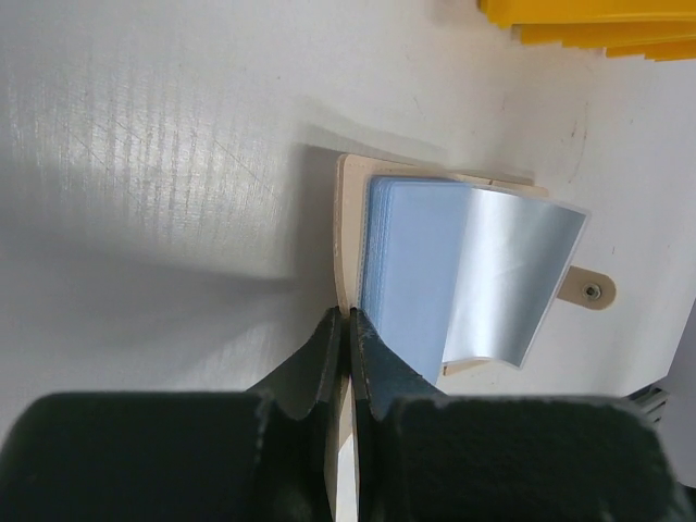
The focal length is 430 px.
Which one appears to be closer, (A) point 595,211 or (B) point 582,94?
(B) point 582,94

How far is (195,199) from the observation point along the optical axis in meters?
0.121

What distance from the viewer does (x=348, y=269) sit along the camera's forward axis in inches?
5.68

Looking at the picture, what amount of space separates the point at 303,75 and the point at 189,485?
127mm

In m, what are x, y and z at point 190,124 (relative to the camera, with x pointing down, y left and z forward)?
(-0.039, 0.043, 0.115)

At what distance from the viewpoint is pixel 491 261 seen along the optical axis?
198 mm

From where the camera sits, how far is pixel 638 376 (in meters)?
0.523

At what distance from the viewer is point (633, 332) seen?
1.487 ft

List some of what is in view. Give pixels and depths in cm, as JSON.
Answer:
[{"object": "top silvery card", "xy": [511, 283], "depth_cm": 20.5}, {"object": "cards", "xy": [424, 262], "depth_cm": 16.2}]

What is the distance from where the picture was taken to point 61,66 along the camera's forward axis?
9.4cm

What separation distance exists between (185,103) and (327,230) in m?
0.062

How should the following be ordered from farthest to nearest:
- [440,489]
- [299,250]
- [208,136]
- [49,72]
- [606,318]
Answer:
1. [606,318]
2. [299,250]
3. [208,136]
4. [49,72]
5. [440,489]

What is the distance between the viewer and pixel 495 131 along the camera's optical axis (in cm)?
20.1

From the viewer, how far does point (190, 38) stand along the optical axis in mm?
109

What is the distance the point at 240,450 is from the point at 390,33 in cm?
15.2

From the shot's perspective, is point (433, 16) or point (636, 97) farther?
point (636, 97)

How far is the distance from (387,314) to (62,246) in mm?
103

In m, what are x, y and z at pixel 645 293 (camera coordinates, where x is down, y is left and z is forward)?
(0.026, -0.308, 0.442)
